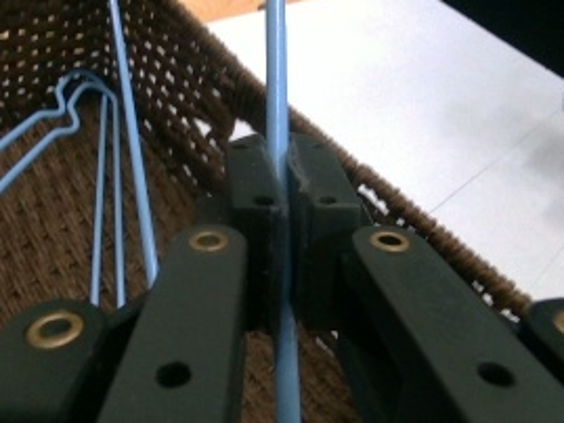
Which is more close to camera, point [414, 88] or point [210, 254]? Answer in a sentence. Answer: Of point [210, 254] and point [414, 88], the one nearer the lens is point [210, 254].
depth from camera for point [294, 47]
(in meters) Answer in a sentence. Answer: The image puts point [294, 47] at a depth of 0.492 m.
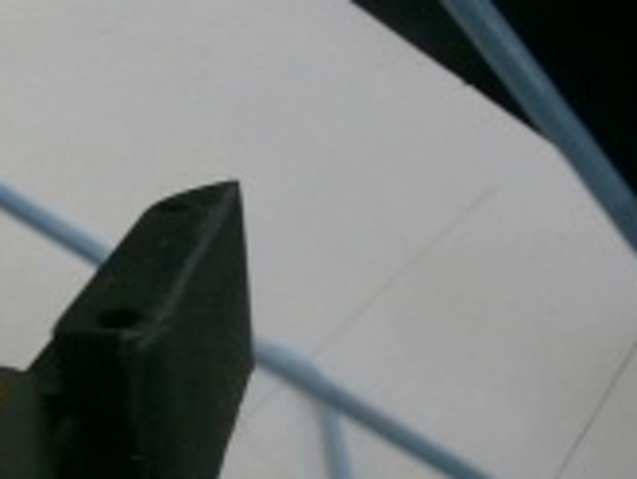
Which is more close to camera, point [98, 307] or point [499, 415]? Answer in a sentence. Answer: Of point [499, 415] and point [98, 307], the one nearer the lens is point [98, 307].
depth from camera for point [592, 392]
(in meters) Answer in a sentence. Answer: The image puts point [592, 392] at a depth of 0.315 m.
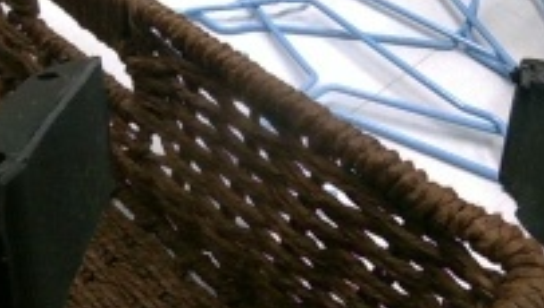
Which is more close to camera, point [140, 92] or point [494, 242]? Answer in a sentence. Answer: Of point [494, 242] and point [140, 92], the one nearer the lens is point [494, 242].
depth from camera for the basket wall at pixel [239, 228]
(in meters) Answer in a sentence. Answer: The image puts the basket wall at pixel [239, 228] at a depth of 0.200 m.
